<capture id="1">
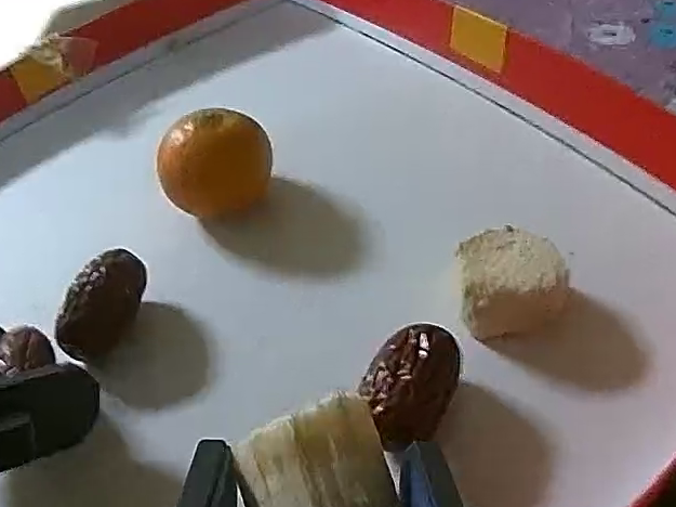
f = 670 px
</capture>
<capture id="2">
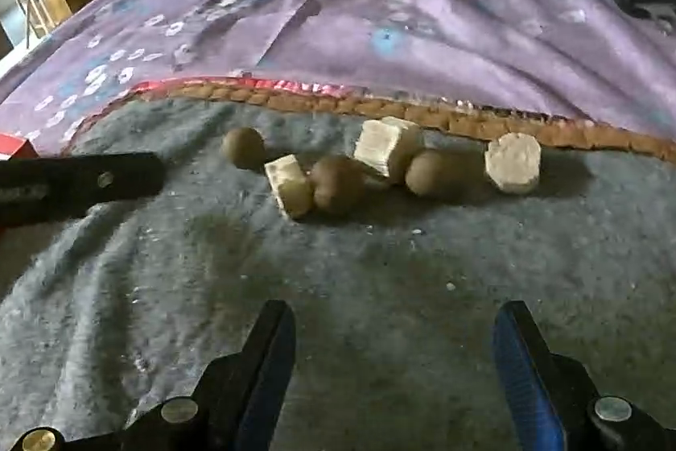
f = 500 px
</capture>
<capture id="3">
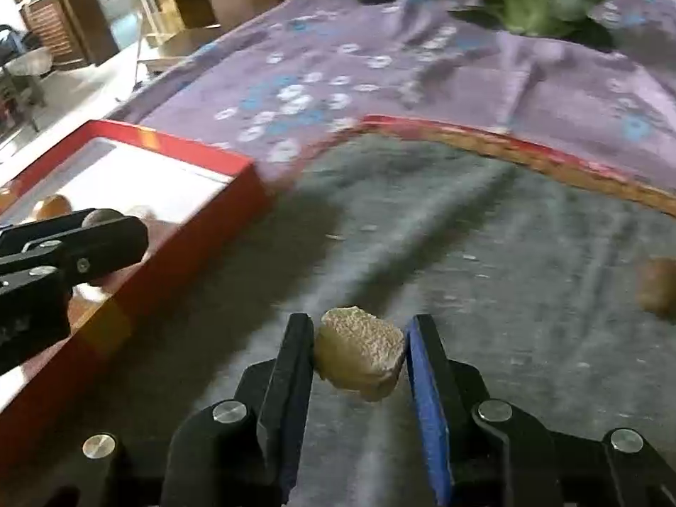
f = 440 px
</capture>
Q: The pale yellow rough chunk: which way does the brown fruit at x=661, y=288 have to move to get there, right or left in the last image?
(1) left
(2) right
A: (1)
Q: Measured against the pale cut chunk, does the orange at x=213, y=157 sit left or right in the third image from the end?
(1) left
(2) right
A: (1)
